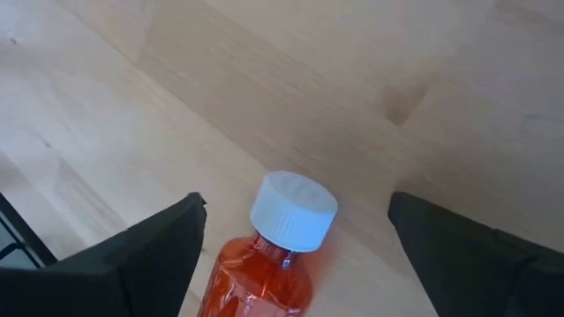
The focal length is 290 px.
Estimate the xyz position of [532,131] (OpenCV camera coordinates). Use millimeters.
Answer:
(66, -7, 75)

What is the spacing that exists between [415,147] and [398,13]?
0.04 m

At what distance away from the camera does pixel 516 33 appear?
72 mm

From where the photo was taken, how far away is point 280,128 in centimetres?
10.5

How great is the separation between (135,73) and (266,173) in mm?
76

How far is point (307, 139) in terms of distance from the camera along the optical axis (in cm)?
10.2

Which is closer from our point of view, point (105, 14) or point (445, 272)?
point (445, 272)

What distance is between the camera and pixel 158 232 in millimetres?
69

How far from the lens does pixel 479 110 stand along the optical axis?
7.9cm

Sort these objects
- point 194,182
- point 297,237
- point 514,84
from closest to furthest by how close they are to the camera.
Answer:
point 514,84 → point 297,237 → point 194,182

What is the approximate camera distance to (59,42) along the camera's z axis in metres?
0.15

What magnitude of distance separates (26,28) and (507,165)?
0.747 ft

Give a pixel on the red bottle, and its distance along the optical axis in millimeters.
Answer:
[265, 263], 101 millimeters

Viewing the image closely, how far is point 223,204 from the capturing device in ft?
0.40

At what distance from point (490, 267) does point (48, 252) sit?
24.7 cm

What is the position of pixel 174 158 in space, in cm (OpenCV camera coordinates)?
(-4.8, 0.0, 12.9)

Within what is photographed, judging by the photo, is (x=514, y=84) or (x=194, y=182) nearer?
(x=514, y=84)

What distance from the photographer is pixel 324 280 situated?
11.1 centimetres
